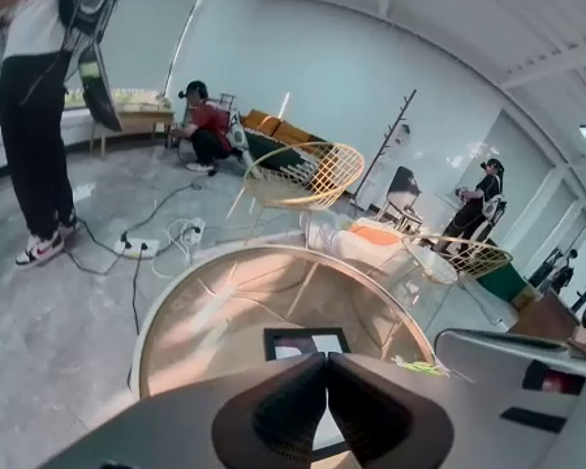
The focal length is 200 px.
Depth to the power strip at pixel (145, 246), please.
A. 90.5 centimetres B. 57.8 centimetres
A. 90.5 centimetres
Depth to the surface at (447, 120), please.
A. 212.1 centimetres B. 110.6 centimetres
A. 212.1 centimetres
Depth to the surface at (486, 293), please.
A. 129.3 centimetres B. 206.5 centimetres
B. 206.5 centimetres
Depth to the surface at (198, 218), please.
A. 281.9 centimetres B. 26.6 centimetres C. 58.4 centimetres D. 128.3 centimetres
D. 128.3 centimetres
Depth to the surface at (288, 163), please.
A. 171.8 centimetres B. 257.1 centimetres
B. 257.1 centimetres
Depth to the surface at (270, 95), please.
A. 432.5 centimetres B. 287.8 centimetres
B. 287.8 centimetres
